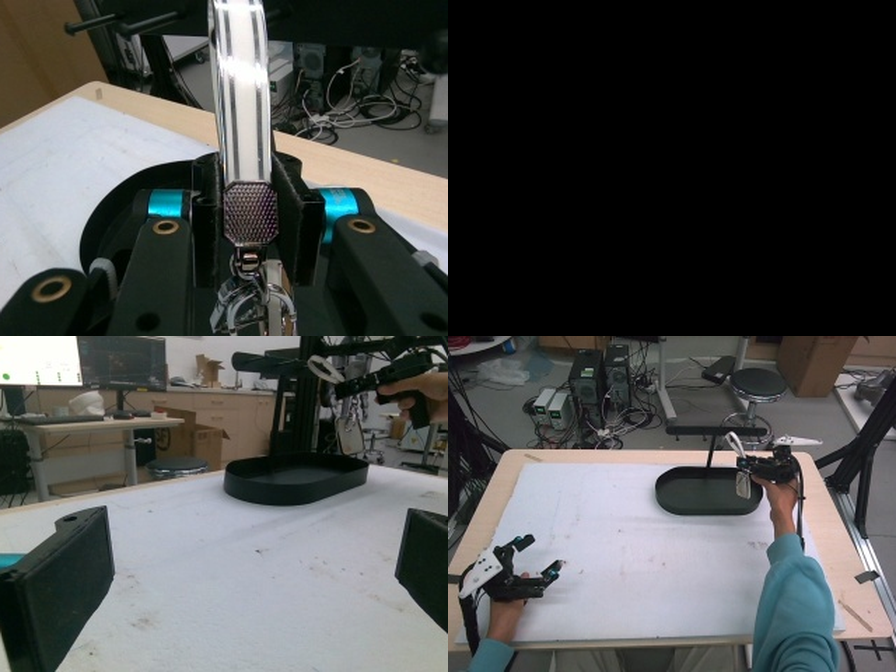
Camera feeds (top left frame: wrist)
* **the spot at pixel (316, 207) z distance from camera (cm):** 7.2
* **the spot at pixel (316, 207) / the keychain at (251, 210) distance (cm):** 2.0
* **range to the spot at pixel (400, 100) (cm):** 158.7
* **the keychain at (251, 210) z-depth (cm):** 8.7
* **the spot at pixel (158, 49) observed depth (cm):** 137.2
